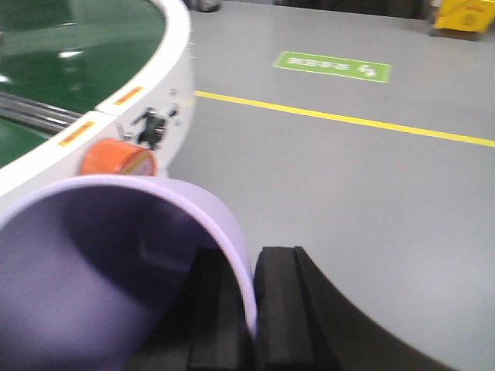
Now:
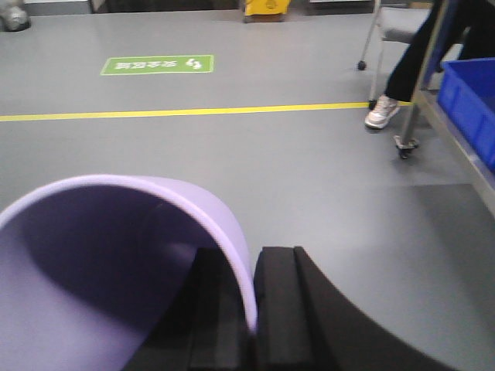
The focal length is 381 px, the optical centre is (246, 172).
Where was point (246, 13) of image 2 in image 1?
[435, 26]
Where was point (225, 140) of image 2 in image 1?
[387, 158]
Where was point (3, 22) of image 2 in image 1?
[197, 2]
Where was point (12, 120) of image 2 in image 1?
[194, 95]
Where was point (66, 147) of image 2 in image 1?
[234, 129]
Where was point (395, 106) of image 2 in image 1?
out of view
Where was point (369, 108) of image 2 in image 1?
out of view
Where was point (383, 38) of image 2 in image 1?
out of view
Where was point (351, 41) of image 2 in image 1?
out of view
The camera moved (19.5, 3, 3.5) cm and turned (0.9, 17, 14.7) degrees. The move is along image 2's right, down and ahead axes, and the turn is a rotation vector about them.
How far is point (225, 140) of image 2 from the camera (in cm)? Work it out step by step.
Same point in image 1: (387, 158)
Lens distortion: small
Without the rotation = (387, 158) rotated by (-0.9, -17, -14.7) degrees = (262, 145)
Shift in x = 262 - 225 = 37 px
Pixels from centre = 262 - 246 = 16 px
Depth = (focal length · move right - pixels from centre · move ahead) / shift = (381 · 19.5 - 16 · 3.5) / 37 = (7429.5 - 56) / 37 = 7373.5 / 37 = 199.3 cm
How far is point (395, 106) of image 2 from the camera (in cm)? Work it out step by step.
Same point in image 1: out of view, so can't triangulate
Depth ≈ 207.8 cm
